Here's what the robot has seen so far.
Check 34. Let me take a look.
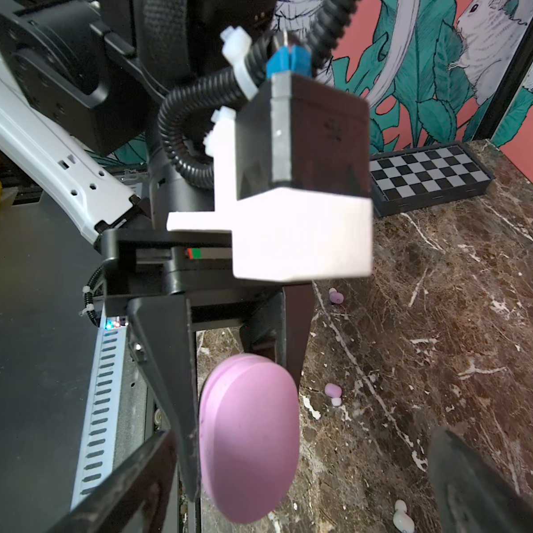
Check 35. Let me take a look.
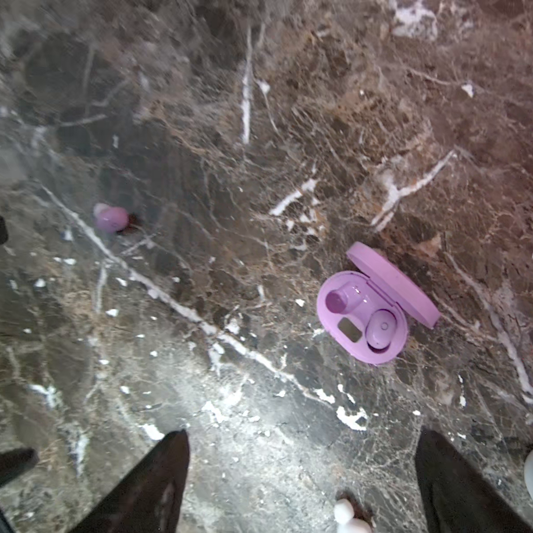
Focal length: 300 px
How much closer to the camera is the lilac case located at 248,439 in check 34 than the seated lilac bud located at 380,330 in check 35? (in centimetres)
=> 6.0cm
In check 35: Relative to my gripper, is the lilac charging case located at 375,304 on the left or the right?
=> Right
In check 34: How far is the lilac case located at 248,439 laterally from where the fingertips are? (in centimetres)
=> Left: 1.9cm
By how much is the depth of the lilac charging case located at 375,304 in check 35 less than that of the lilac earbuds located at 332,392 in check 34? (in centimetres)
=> 19.3cm
